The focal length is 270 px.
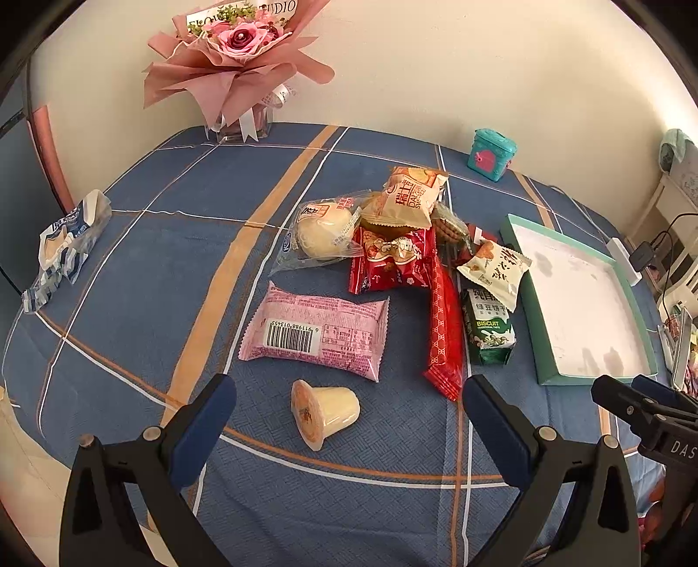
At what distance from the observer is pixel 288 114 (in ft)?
1.622

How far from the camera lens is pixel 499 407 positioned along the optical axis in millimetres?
76

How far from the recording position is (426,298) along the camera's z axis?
0.248 m

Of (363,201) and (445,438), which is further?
(363,201)

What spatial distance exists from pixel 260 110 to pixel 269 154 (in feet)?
0.343

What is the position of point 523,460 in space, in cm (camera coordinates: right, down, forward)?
(5.1, 4.7, 5.5)

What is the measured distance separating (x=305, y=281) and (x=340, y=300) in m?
0.064

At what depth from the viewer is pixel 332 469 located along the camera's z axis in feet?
0.515

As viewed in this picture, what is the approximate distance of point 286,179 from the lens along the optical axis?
0.349 meters

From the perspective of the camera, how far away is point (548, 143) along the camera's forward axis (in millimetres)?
408

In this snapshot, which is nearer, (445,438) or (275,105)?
(445,438)

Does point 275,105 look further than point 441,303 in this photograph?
Yes

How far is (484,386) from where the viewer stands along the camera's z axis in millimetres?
88

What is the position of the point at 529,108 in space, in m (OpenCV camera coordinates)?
(0.392, -0.413, 0.363)

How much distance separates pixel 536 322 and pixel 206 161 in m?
0.546

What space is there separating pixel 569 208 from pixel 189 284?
726 mm

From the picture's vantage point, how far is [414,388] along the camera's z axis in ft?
0.646
